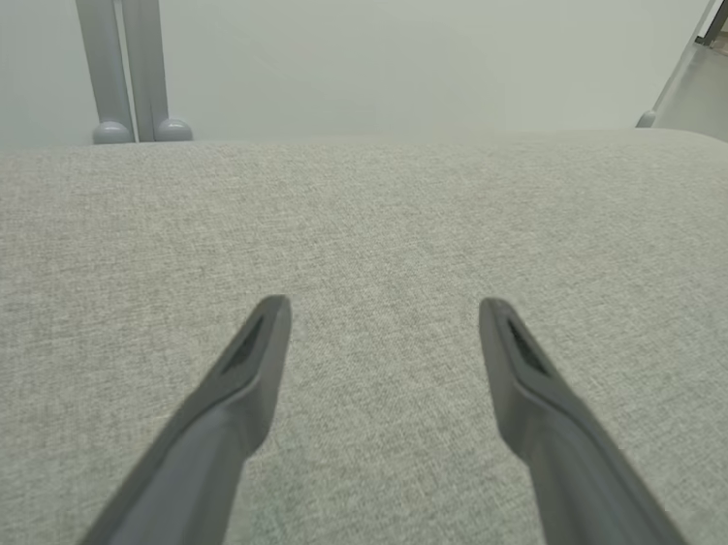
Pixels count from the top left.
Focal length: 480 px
Tell me the depth offset from the spot at pixel (438, 256) to the spot at pixel (58, 52). Use cm. Digits only. 27.4
Determine whether the bare cushion near (385, 306) is positioned at a distance of less than 30 centimetres from the camera. Yes or no? yes
Which is at a greater distance from the camera, the spot at pixel (148, 59) or the spot at pixel (721, 262)? spot at pixel (148, 59)
Which lies at a shorter distance from the camera: the spot at pixel (456, 444) or the spot at pixel (348, 53)? spot at pixel (456, 444)
What's the depth to the spot at pixel (717, 190)? Use cm. Digits only. 35.0
What's the 3D distance the spot at pixel (721, 262) to the bare cushion near (385, 306)? Use cm. Digits only. 20.6
